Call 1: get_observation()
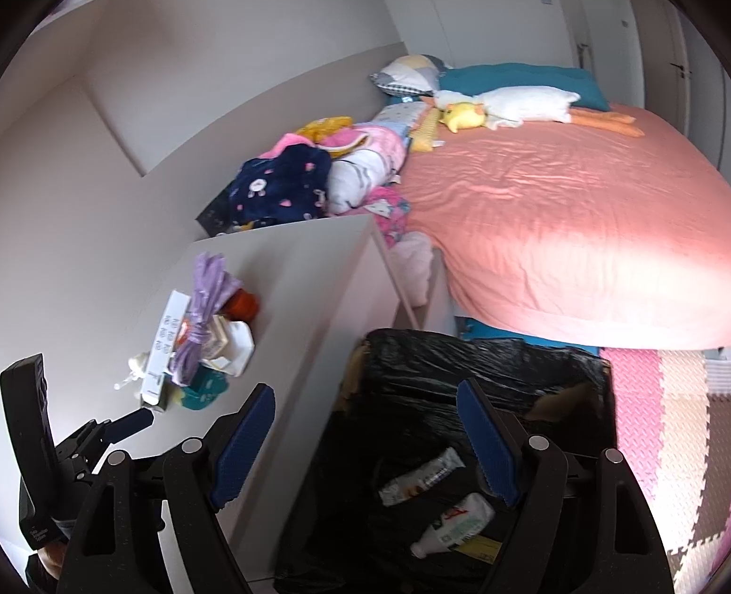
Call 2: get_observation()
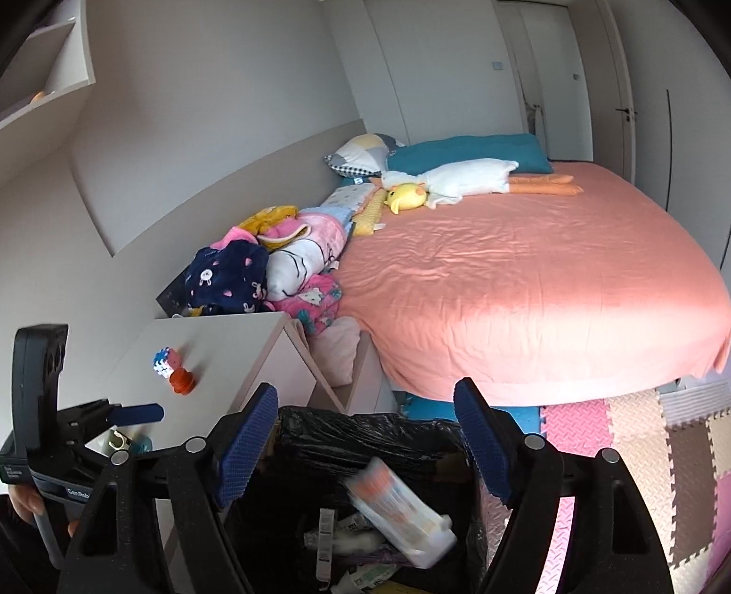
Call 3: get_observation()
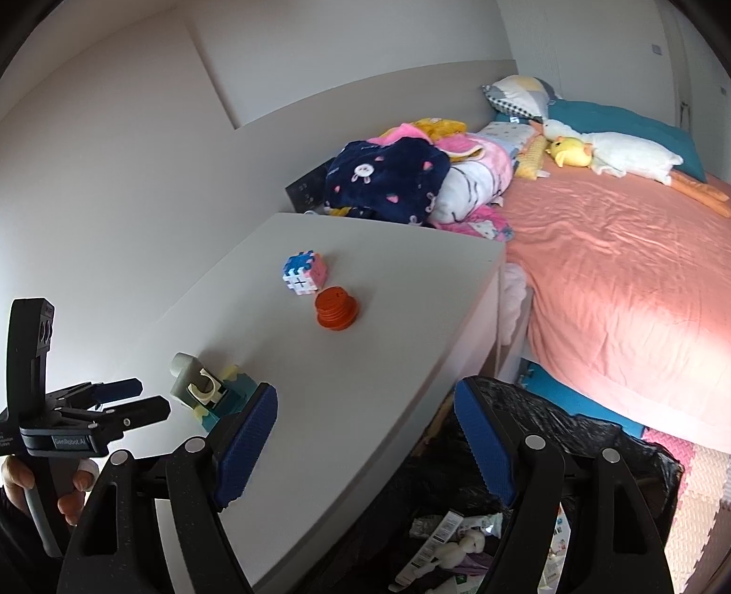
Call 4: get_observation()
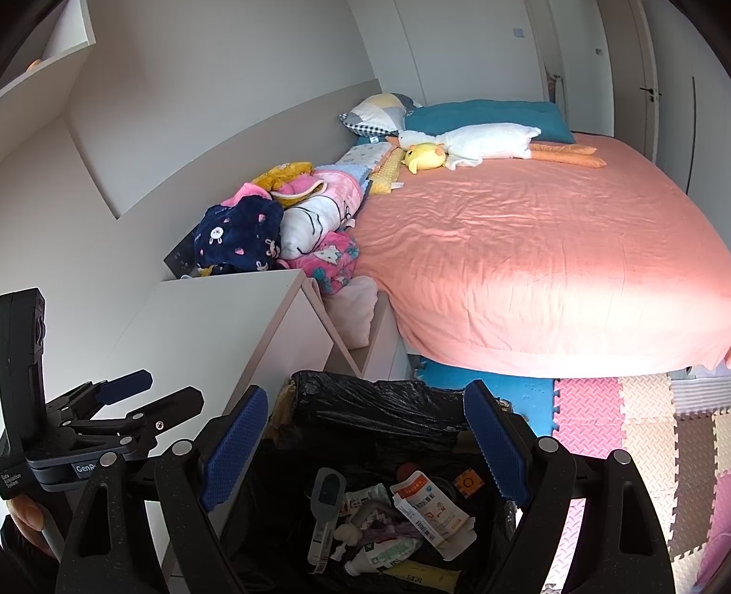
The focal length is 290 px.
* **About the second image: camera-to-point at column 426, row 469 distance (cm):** 42.1
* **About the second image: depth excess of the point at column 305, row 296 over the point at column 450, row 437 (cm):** 50.9
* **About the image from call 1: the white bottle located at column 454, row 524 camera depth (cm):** 30.8
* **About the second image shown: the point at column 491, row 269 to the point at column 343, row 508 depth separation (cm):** 45.5
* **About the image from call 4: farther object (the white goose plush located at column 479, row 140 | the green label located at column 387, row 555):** white goose plush
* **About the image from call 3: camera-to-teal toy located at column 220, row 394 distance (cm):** 24.9
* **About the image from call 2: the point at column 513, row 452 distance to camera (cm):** 6.7
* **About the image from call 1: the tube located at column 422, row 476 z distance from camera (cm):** 37.9
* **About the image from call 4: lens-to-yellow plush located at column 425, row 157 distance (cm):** 124.4
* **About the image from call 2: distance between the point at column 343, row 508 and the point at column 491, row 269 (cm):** 79.5
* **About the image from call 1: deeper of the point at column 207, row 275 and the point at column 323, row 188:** point at column 323, row 188
